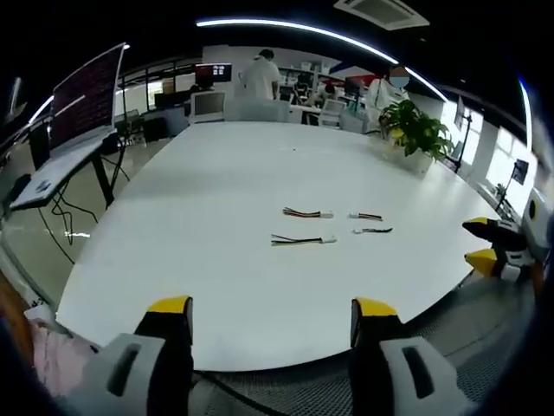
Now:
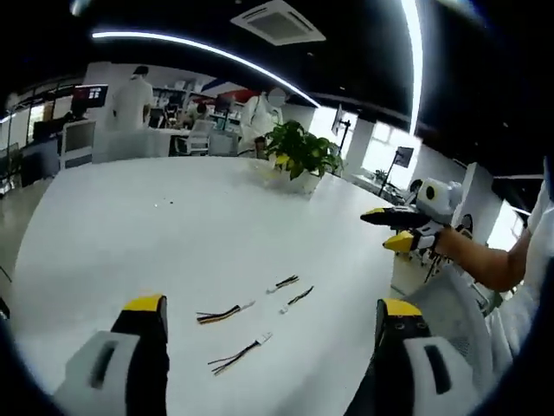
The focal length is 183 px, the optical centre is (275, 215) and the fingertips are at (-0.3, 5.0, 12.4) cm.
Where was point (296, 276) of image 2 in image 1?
[380, 217]
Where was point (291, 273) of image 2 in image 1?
[376, 213]
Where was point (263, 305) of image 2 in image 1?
[340, 222]
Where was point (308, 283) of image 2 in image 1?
[389, 225]
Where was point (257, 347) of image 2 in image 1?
[319, 242]
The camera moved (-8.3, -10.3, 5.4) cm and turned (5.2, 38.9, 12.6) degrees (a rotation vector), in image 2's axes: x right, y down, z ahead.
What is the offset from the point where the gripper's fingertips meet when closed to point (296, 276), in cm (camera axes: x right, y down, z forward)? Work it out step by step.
Match in image 1: (380, 217)
Lens distortion: too large to triangulate
Estimated depth: about 34.7 cm
Right of the camera: about 4.2 cm
Down from the camera: about 12.2 cm
From the fingertips = (right, down, depth) - fingertips = (4.2, 12.2, 34.7) - (-0.3, 5.0, 12.4) = (4.5, 7.2, 22.3) cm
Would closing now pinch that exact spot? no
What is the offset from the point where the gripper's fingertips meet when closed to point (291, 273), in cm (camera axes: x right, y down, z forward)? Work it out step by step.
Match in image 1: (376, 213)
Lens distortion: too large to triangulate
Estimated depth: about 35.6 cm
Right of the camera: about 3.2 cm
Down from the camera: about 11.7 cm
From the fingertips = (right, down, depth) - fingertips = (3.2, 11.7, 35.6) - (-0.3, 5.0, 12.4) = (3.5, 6.7, 23.2) cm
Would closing now pinch that exact spot? no
